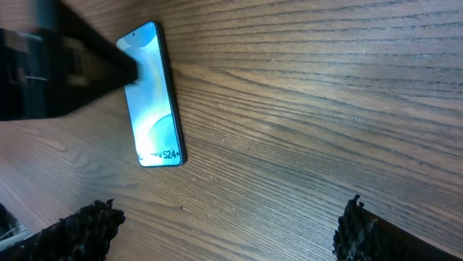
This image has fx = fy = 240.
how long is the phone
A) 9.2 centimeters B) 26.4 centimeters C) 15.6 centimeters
C)
